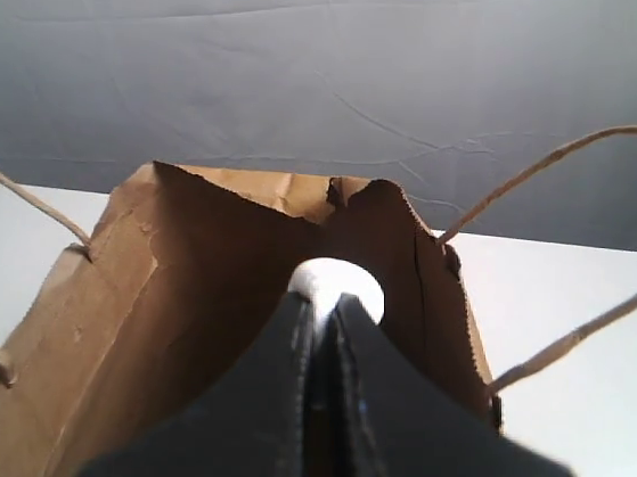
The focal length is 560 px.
Find the open bag and give the pixel. Answer "null" if you can't see it.
(199, 286)
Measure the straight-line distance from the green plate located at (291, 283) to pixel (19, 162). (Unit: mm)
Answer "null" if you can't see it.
null
